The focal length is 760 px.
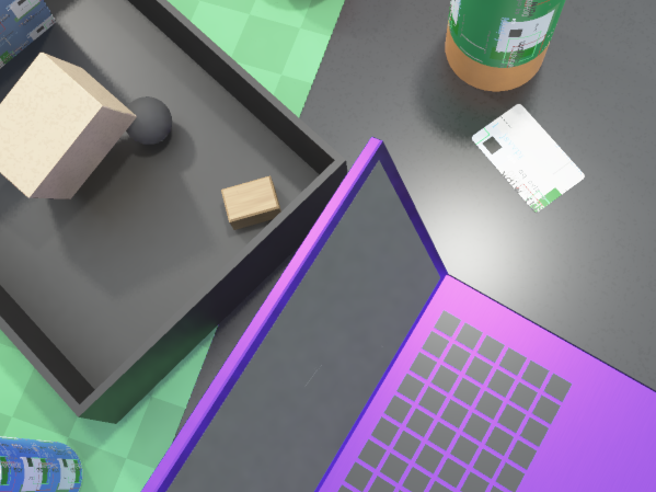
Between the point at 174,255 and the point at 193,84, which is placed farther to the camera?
the point at 193,84

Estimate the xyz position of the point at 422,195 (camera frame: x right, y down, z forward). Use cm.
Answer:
(7.9, -4.2, 63.0)

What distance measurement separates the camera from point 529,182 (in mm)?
625

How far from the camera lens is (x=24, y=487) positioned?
1.609 ft

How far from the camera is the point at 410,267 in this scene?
53.2 cm

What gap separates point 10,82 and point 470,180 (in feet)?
1.365

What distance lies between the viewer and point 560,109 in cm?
64.2

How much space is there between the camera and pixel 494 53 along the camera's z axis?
59.4cm

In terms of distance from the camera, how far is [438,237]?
61.8 centimetres

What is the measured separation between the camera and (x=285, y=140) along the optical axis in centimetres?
63.9

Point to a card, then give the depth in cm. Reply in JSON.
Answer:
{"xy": [528, 158], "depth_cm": 63.1}

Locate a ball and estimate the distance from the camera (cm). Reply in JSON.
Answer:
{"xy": [149, 121], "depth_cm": 62.3}

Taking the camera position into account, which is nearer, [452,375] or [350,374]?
[350,374]

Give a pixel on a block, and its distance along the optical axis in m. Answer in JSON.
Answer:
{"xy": [251, 203], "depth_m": 0.610}

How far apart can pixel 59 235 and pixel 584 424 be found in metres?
0.446

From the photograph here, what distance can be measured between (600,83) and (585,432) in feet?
0.975

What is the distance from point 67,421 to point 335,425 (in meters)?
0.218

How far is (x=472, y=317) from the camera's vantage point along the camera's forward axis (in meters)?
0.585

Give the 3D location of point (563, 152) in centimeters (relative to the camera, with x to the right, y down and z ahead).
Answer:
(19.9, -7.9, 63.0)
